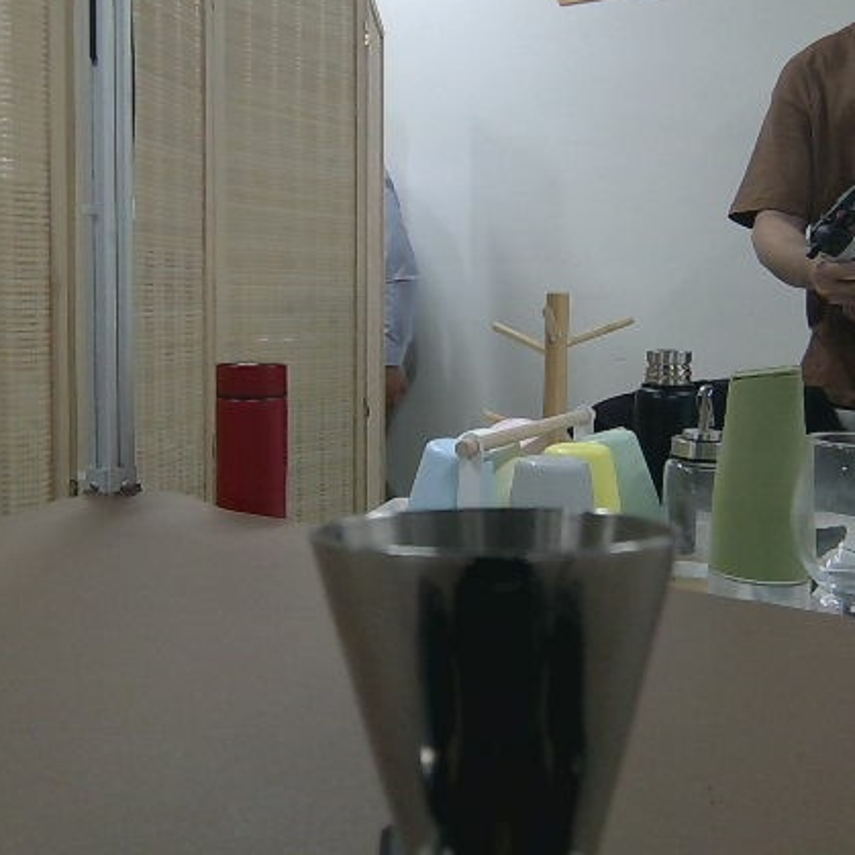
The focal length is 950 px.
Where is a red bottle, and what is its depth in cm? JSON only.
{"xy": [247, 386], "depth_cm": 80.6}
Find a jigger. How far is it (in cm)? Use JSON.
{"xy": [498, 625], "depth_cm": 13.5}
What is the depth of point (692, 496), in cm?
79.7
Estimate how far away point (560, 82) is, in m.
2.618
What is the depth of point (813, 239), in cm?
125.1
